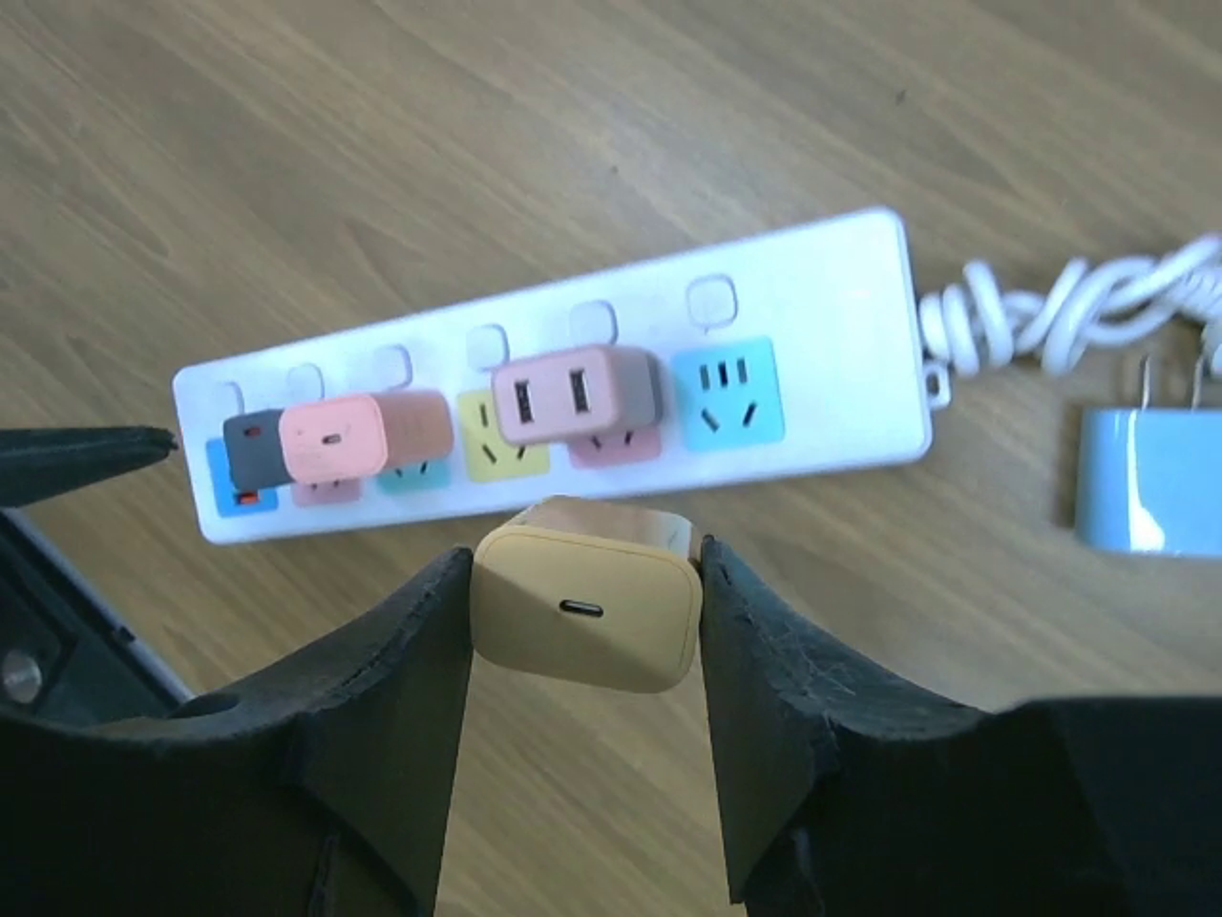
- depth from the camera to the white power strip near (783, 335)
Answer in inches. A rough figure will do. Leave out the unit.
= 9
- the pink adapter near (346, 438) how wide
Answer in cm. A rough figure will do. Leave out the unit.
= 3
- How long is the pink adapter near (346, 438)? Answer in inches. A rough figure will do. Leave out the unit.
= 2
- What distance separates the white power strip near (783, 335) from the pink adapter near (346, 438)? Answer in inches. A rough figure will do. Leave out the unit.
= 6
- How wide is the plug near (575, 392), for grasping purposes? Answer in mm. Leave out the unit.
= 25
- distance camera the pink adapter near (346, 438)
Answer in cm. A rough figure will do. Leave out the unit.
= 25
